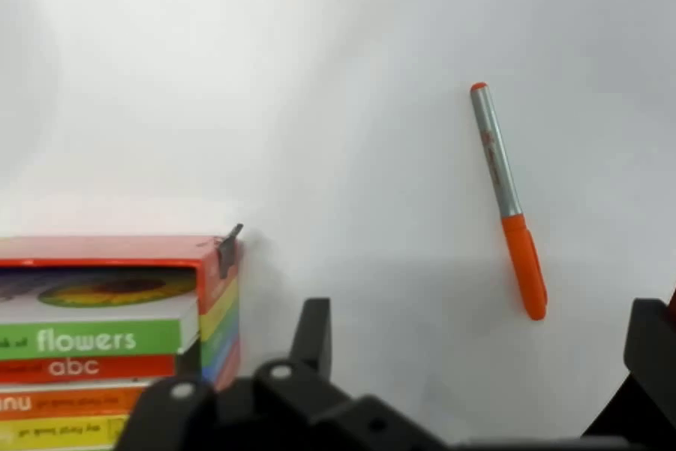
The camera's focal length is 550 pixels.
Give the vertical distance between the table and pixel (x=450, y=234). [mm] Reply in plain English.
Pixel (x=450, y=234) is 0 mm above the table.

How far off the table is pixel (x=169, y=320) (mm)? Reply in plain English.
Pixel (x=169, y=320) is 125 mm above the table.

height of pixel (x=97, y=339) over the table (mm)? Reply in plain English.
Relative to the table, the height of pixel (x=97, y=339) is 126 mm.

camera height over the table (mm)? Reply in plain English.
The camera is 313 mm above the table.

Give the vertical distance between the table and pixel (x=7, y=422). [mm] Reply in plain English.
Measured up from the table, pixel (x=7, y=422) is at 95 mm.

